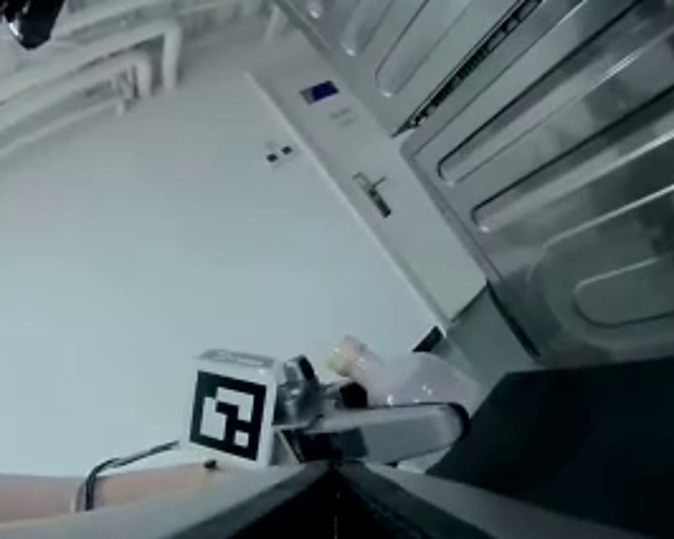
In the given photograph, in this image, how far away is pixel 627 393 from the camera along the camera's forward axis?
0.23 metres

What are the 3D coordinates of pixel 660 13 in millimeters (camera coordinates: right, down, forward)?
(318, -251, 265)

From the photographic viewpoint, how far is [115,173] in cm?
179.5

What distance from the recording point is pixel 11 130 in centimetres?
151.8

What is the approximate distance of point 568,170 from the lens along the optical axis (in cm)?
43.9

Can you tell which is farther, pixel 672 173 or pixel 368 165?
pixel 368 165

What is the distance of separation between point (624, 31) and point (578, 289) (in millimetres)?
361

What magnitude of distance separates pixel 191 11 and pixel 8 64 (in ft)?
3.21

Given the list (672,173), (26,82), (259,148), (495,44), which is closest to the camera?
(672,173)

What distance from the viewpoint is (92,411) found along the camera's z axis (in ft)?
4.95

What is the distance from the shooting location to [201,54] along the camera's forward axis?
7.030ft

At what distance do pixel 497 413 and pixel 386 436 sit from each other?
15.9 centimetres

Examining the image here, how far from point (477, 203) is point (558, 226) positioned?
0.433 feet

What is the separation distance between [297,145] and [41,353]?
175.4 centimetres

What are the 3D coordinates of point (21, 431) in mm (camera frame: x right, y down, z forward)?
(-1412, 730, 1359)

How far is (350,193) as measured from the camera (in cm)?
228.0

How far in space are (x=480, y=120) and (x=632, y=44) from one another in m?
0.22

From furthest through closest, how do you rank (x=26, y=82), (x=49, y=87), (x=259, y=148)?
(x=259, y=148)
(x=49, y=87)
(x=26, y=82)

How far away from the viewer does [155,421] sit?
1606 millimetres

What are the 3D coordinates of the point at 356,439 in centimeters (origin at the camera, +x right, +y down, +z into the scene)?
(1.2, 10.4, 22.4)

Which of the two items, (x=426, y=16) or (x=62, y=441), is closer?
(x=426, y=16)

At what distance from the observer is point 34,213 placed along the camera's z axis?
159.0 centimetres

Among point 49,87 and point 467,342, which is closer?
point 49,87
